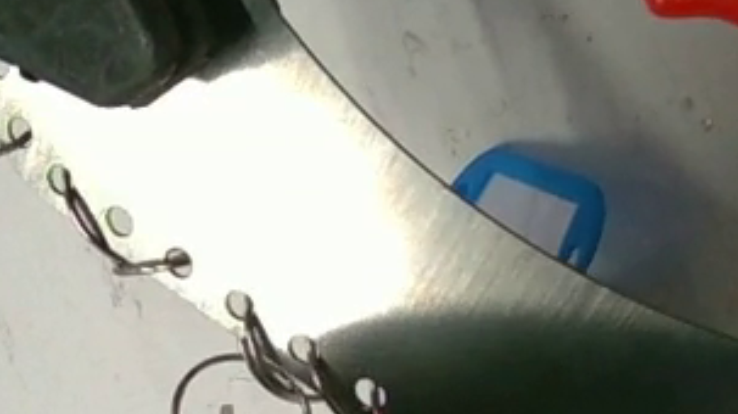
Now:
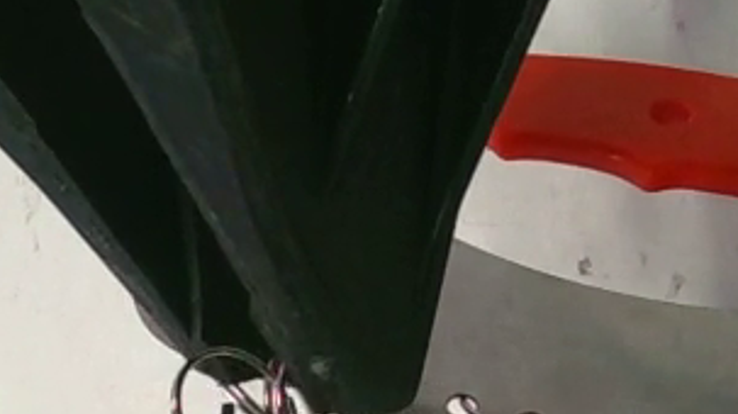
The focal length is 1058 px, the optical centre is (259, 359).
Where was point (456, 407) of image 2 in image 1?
moved
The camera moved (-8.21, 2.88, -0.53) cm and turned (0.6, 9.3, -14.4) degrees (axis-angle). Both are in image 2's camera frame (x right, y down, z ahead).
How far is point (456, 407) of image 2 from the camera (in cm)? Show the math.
Match in image 1: it moved, so can't triangulate
Depth ≈ 14.9 cm
